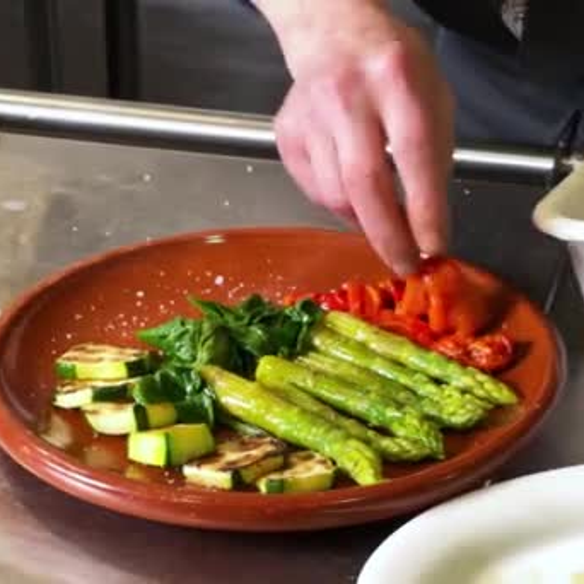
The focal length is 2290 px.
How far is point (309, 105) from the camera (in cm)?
123.3
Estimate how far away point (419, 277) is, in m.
1.252
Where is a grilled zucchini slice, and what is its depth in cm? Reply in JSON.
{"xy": [238, 463], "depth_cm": 111.9}
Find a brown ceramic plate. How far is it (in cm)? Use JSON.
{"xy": [164, 296], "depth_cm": 130.8}
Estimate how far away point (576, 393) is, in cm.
125.2
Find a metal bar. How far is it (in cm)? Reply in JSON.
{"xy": [200, 130], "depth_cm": 156.4}
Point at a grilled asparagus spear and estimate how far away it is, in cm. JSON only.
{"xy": [420, 359], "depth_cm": 121.6}
